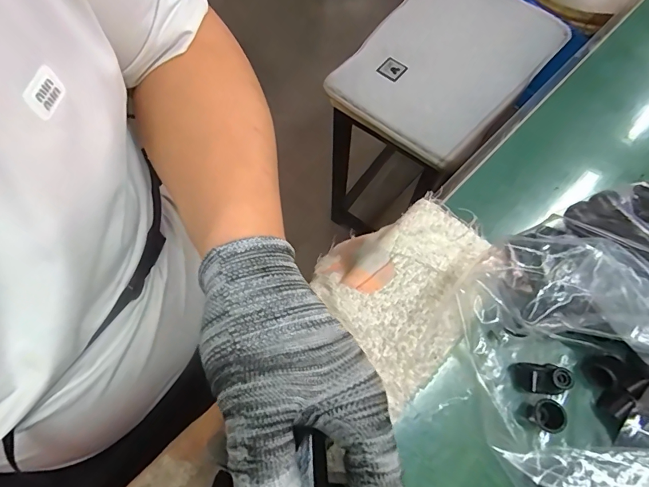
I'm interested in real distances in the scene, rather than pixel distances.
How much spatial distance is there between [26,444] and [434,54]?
0.706m

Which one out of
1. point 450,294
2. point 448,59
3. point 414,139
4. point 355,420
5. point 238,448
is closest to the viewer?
point 238,448

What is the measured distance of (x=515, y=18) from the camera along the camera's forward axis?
69.0cm

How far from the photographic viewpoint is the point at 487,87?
0.636 meters

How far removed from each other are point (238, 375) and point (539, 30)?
2.465ft

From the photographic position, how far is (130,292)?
306mm

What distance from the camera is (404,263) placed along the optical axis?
297 millimetres

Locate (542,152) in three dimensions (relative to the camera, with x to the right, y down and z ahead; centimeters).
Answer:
(29.8, -12.5, 57.6)

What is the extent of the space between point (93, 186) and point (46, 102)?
2.03 inches

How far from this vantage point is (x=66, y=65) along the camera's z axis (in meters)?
0.197

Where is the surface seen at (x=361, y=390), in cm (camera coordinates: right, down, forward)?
(1.6, 6.4, 18.2)

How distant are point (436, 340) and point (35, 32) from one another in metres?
0.278

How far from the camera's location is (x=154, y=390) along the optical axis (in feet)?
1.173

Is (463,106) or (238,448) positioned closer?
(238,448)

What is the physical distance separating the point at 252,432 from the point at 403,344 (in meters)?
0.147

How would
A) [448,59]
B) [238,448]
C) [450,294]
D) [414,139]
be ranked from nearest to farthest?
1. [238,448]
2. [450,294]
3. [414,139]
4. [448,59]

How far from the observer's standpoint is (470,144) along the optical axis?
1.958ft

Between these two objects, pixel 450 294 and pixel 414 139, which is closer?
pixel 450 294

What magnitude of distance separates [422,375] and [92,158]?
0.778ft

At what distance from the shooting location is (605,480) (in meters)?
0.231

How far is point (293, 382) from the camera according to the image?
6.64 inches

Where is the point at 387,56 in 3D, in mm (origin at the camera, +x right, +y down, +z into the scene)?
(100, -299, 662)

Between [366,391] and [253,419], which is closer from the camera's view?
[253,419]
